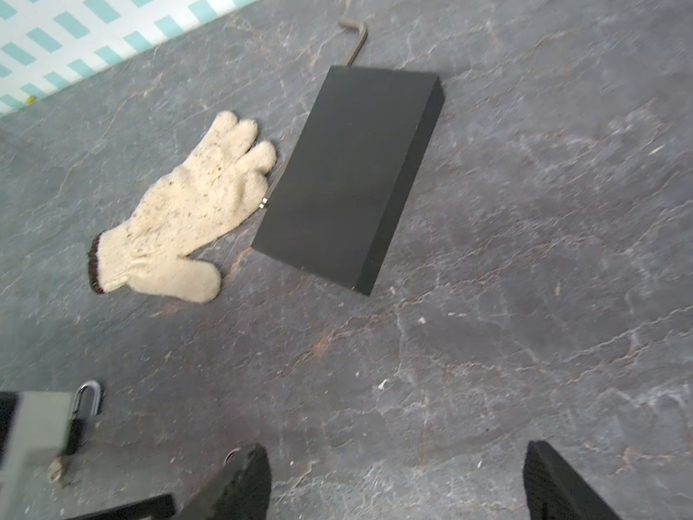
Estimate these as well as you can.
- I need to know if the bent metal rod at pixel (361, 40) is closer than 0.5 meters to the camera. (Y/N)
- Y
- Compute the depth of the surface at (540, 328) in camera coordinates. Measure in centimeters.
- It's about 19.7 centimeters away.
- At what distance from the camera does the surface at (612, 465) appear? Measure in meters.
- 0.163 meters or so.
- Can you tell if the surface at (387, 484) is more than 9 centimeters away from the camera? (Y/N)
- Y
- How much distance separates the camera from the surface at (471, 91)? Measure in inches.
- About 10.4 inches from the camera.
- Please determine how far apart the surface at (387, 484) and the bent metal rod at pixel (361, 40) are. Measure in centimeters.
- Around 33.9 centimeters, point to point.
